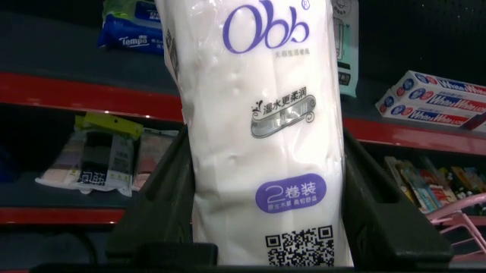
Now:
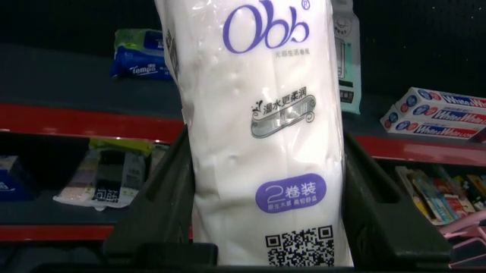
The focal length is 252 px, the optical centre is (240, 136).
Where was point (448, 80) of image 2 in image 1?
[441, 69]
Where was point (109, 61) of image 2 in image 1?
[97, 31]
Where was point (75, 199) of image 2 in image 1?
[59, 181]
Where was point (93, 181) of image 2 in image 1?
[78, 163]
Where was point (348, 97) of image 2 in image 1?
[345, 79]
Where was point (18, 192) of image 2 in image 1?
out of view
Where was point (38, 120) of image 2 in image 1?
[17, 88]
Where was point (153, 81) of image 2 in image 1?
[144, 54]
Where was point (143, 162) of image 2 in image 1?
[132, 146]
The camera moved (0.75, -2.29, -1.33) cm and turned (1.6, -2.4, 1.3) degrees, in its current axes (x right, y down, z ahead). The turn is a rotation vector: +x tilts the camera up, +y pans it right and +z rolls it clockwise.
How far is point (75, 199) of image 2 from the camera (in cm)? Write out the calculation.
Match in image 1: (59, 181)
Lens distortion: small
Corrected for the turn = (59, 181) rotated by (-1.6, 2.4, -1.3) degrees = (75, 191)
Parallax in y = 191 - 199 = -8 px, too small to triangulate
Depth ≈ 64.4 cm
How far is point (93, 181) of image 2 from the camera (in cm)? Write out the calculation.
Match in image 1: (78, 163)
Lens distortion: small
Corrected for the turn = (78, 163) rotated by (-1.6, 2.4, -1.3) degrees = (93, 173)
Parallax in y = 173 - 181 = -8 px, too small to triangulate
Depth ≈ 66.6 cm
